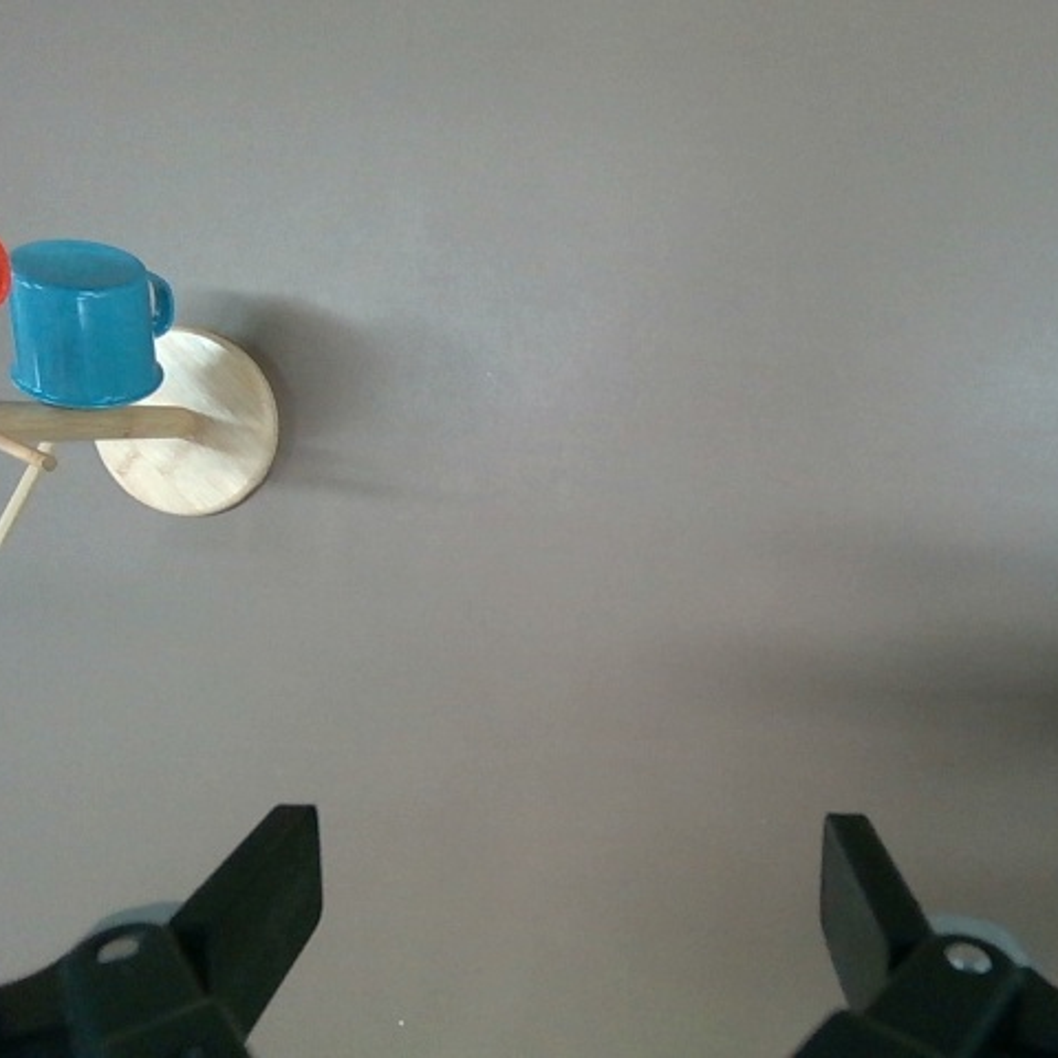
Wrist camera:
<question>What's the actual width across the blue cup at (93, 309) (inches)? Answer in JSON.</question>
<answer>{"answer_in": 3.3}</answer>
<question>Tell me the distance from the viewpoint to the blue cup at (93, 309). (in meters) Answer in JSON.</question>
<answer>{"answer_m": 0.445}</answer>
